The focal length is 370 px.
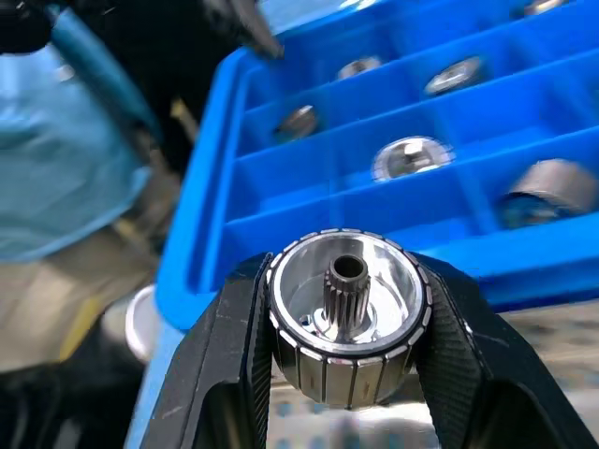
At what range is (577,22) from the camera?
0.614ft

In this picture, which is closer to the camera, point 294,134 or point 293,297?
point 293,297

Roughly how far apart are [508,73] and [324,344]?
19.6 cm

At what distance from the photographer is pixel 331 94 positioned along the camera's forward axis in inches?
8.47

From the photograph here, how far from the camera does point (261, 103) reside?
0.253m

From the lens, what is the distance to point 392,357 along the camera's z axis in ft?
0.227

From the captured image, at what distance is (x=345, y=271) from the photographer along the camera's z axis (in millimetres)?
82

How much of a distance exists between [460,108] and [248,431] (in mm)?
171

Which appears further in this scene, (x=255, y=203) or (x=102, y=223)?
(x=102, y=223)

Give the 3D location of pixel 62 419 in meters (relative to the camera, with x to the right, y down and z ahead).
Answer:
(-0.160, 0.135, 0.253)

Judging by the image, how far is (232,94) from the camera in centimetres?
23.2

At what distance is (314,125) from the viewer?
0.680 ft

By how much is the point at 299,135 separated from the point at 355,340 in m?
0.144

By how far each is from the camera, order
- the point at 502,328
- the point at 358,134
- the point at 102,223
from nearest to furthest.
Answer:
the point at 502,328 → the point at 358,134 → the point at 102,223

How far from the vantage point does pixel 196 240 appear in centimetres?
14.6

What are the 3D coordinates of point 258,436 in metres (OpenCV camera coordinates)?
(-0.006, 0.039, 0.068)

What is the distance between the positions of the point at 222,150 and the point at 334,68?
0.110 m

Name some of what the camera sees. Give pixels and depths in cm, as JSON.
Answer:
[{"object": "metal roller", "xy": [344, 317], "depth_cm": 7.8}]
